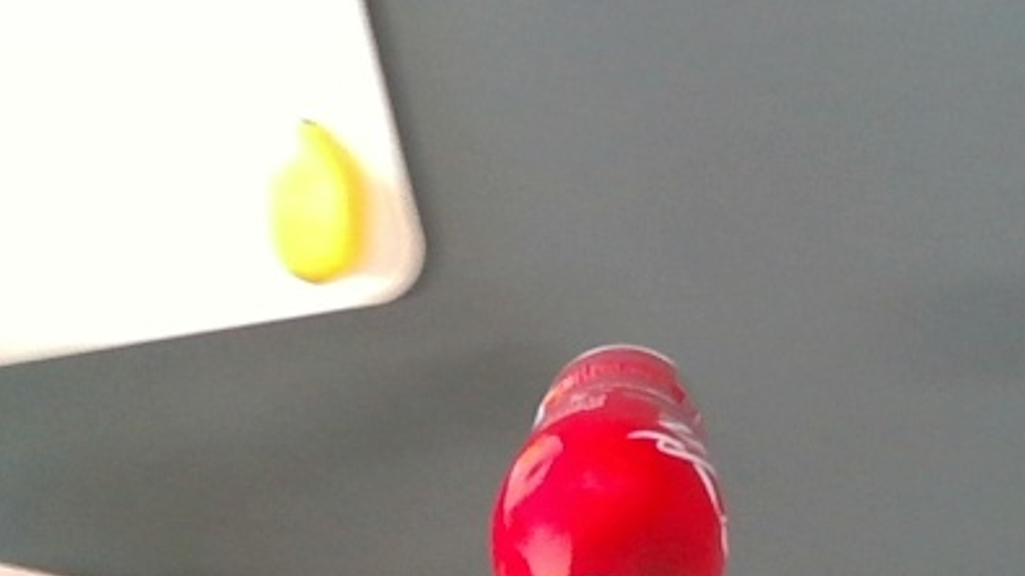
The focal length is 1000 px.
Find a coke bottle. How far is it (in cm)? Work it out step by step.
Position in the image: (608, 522)
Edges: (494, 574), (720, 574)
Span in the image = 720 − 494 = 226 px
Physical span ≈ 4.2 cm
Distance = focal length × physical span / span in the image = 1000 × 4.2 / 226 = 18.6 cm
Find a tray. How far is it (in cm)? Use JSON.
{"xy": [76, 22], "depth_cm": 51.1}
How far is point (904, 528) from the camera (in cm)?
59.5
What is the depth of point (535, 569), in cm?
17.2
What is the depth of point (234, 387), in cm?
57.4
